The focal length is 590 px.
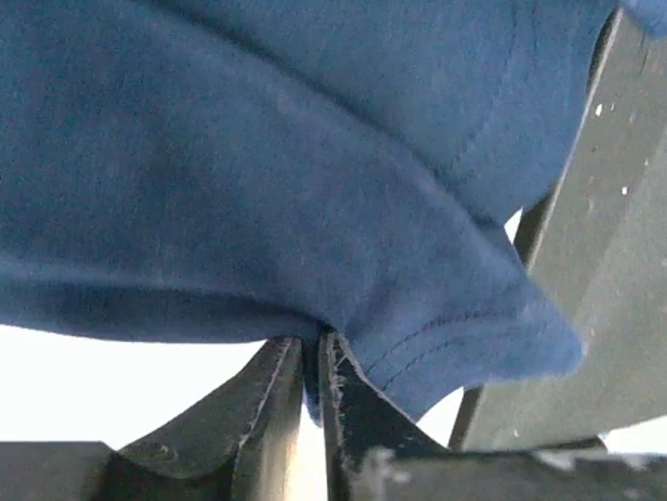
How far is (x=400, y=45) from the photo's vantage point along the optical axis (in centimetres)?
12.8

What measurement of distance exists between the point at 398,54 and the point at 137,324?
0.285 feet

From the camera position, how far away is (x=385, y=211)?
0.143 meters

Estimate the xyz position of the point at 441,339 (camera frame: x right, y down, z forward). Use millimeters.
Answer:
(31, 26, 167)

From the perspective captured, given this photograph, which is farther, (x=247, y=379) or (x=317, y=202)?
(x=317, y=202)

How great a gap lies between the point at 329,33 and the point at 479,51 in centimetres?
3.6

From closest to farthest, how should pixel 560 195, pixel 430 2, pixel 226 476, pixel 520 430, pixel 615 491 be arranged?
1. pixel 615 491
2. pixel 226 476
3. pixel 430 2
4. pixel 560 195
5. pixel 520 430

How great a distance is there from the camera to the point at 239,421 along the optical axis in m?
0.085

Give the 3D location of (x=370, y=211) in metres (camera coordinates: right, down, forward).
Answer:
(0.009, -0.009, 0.142)

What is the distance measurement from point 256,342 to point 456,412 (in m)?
0.099

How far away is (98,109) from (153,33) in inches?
0.71

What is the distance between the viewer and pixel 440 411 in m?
0.210

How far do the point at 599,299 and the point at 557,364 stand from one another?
28 millimetres

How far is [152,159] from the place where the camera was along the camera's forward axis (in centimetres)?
12.1

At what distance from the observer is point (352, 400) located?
3.72 inches

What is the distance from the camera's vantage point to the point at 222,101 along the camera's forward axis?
11.9 cm

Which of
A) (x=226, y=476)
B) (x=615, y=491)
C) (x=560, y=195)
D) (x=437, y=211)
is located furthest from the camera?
(x=560, y=195)

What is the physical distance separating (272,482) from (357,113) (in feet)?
0.268

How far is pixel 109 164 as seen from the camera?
0.389ft

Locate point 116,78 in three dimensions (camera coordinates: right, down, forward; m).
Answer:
(-0.041, -0.033, 0.112)

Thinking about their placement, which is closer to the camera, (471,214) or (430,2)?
(430,2)

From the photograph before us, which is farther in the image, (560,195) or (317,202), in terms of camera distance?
(560,195)

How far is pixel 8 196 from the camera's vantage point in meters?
0.113
